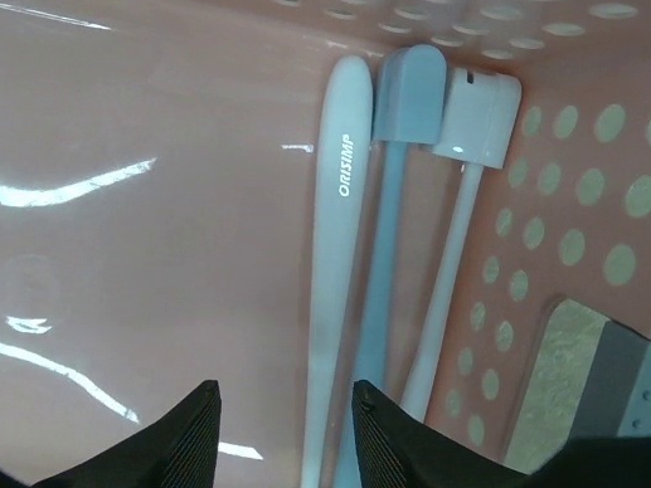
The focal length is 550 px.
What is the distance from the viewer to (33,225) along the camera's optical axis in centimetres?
16.3

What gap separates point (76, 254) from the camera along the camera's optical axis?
0.166 meters

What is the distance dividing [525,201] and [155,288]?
114 millimetres

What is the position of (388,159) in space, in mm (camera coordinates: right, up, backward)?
(19, 26, -168)

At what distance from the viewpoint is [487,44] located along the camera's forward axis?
143mm

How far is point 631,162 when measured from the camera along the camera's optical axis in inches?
4.69

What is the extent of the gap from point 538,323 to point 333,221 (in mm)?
65

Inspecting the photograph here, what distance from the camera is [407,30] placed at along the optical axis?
147 mm

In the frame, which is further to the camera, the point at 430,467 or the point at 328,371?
the point at 328,371

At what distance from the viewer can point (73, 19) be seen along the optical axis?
0.499ft

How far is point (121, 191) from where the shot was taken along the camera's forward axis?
0.164 metres

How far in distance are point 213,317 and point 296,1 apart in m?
0.098

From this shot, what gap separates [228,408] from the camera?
0.605 ft

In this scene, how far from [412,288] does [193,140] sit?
85 millimetres

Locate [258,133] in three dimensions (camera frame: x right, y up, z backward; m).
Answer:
(-0.021, 0.034, -0.167)

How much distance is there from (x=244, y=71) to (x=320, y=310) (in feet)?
0.255

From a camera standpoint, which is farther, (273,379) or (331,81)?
(273,379)

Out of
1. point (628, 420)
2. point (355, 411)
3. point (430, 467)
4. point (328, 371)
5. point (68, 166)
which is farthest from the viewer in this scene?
point (328, 371)

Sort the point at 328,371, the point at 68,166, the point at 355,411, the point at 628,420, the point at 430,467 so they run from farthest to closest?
the point at 328,371, the point at 68,166, the point at 355,411, the point at 628,420, the point at 430,467

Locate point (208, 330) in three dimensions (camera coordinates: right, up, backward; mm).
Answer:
(-39, -28, -178)

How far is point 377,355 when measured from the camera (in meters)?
0.181

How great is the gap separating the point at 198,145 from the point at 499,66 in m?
0.091

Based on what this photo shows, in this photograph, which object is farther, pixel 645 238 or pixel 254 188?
pixel 254 188
